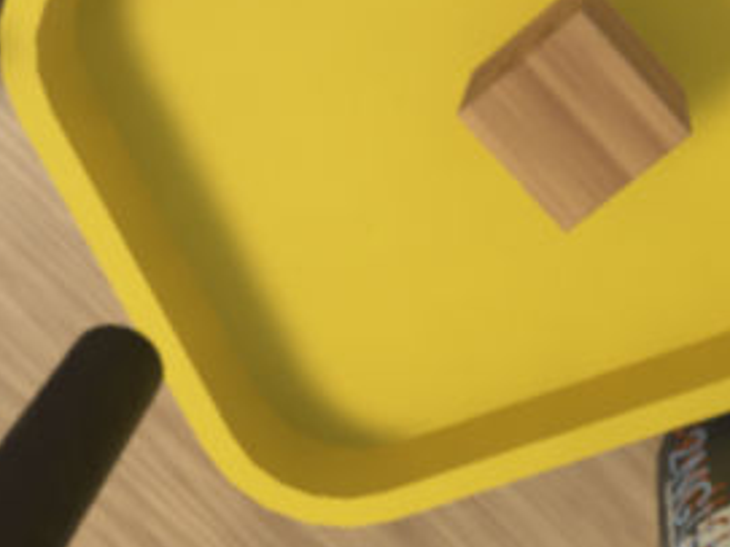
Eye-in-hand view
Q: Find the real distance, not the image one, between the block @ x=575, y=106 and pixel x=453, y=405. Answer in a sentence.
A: The segment joining the block @ x=575, y=106 and pixel x=453, y=405 has a length of 97 mm.
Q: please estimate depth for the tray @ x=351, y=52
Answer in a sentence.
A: From the look of it, the tray @ x=351, y=52 is 287 mm from the camera.
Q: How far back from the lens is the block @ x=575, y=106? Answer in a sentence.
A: Looking through the camera, the block @ x=575, y=106 is about 250 mm away.
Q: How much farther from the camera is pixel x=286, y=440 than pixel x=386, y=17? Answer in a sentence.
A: Pixel x=286, y=440 sits deeper in the scene than pixel x=386, y=17, by 43 mm.
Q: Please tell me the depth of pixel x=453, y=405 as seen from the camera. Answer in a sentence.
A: Measured from the camera, pixel x=453, y=405 is 320 mm away.
